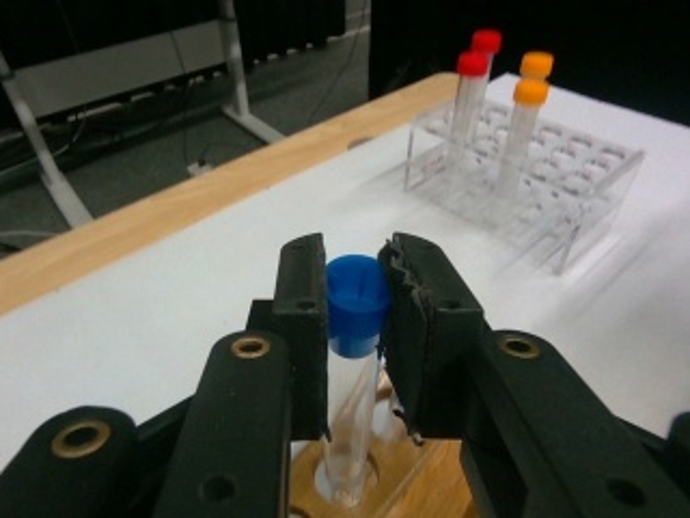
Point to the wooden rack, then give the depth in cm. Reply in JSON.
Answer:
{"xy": [395, 475], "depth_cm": 16.0}

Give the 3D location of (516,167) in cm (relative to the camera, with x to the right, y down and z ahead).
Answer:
(12.2, -6.5, 34.3)

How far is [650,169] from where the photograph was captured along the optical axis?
1.536 ft

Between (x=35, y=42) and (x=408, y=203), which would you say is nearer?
(x=408, y=203)

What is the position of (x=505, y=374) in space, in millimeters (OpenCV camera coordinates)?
(22, 16, 66)

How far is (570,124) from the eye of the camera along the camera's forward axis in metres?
0.54

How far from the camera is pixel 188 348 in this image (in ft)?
0.99

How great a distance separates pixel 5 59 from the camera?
50.41 inches

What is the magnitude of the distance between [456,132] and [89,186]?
1518mm

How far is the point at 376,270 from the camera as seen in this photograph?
97mm

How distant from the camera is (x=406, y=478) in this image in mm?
161

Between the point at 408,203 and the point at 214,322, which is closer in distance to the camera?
the point at 214,322

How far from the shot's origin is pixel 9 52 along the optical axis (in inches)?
54.05

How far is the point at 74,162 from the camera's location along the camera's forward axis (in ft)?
5.45

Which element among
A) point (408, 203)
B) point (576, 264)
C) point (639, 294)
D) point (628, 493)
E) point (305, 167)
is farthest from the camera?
point (305, 167)

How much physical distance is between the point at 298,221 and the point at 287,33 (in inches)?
88.43

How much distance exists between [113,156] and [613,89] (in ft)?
5.19

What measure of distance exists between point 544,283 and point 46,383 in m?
0.35

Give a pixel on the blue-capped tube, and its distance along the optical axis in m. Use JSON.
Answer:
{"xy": [354, 324], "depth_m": 0.092}
